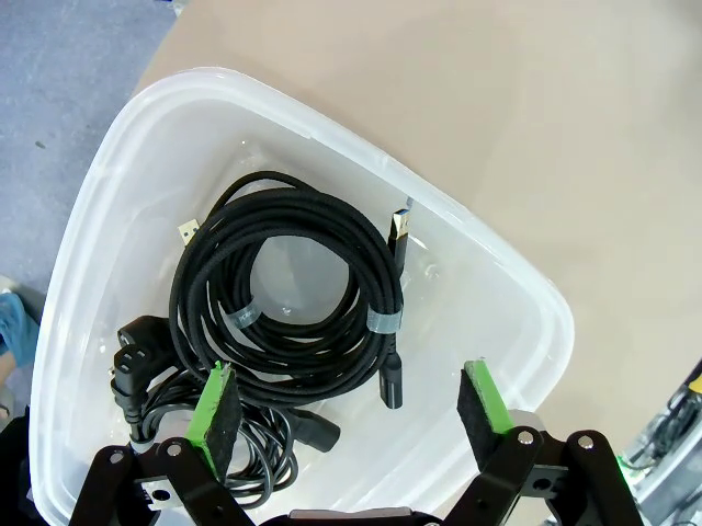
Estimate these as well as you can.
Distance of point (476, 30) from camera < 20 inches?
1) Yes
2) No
1)
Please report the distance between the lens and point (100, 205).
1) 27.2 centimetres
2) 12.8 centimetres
2)
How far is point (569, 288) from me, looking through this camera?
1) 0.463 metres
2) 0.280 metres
2)
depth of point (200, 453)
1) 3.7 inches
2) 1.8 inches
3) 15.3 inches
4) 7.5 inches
1)
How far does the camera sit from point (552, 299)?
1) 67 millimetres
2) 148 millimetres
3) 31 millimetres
2)
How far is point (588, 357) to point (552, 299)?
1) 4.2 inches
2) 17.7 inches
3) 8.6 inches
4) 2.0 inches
3)
